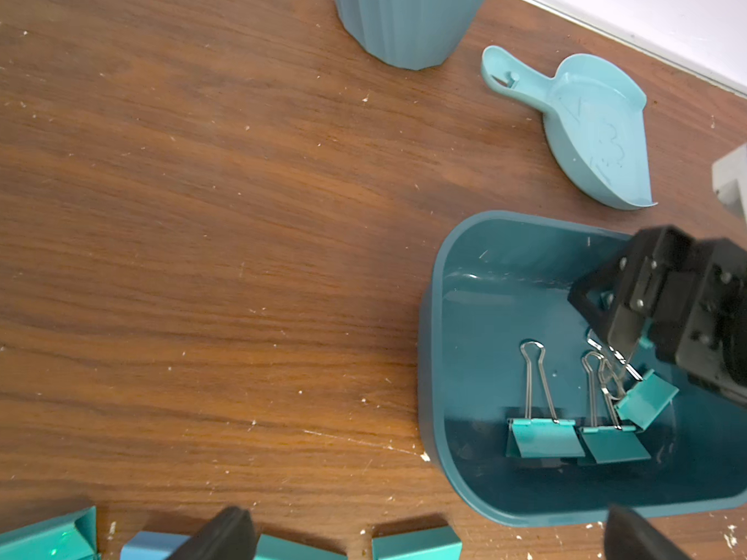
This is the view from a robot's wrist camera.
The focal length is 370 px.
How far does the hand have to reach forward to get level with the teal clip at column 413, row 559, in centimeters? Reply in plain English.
Moving straight along its axis, the tool tip reaches the level of the teal clip at column 413, row 559 after 6.5 centimeters.
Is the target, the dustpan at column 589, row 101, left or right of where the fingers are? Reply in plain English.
Horizontally, the dustpan at column 589, row 101 is offset from the gripper to the right.
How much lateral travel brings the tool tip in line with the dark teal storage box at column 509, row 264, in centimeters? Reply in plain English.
To be in line with the dark teal storage box at column 509, row 264, the fingertips should slide 6.5 centimeters right.
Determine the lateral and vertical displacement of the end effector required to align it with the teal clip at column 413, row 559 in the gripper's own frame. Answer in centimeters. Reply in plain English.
The in-plane displacement from the gripper axis to the teal clip at column 413, row 559 amounts to 0.5 centimeters left and 13.6 centimeters down.
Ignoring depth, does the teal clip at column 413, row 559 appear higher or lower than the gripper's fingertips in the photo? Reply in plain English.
The teal clip at column 413, row 559 is lower in the photo.
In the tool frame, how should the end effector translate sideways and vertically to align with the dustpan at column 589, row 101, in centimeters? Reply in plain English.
The sideways and vertical offset from the gripper's axis to the dustpan at column 589, row 101 is 16.8 centimeters right and 8.4 centimeters up.
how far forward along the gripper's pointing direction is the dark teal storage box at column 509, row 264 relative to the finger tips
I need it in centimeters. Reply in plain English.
Moving straight along its axis, the tool tip reaches the level of the dark teal storage box at column 509, row 264 after 19.8 centimeters.
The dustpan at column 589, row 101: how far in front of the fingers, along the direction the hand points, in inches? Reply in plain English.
Along the gripper's pointing direction, the dustpan at column 589, row 101 lies ahead of the fingertips by 13.9 inches.
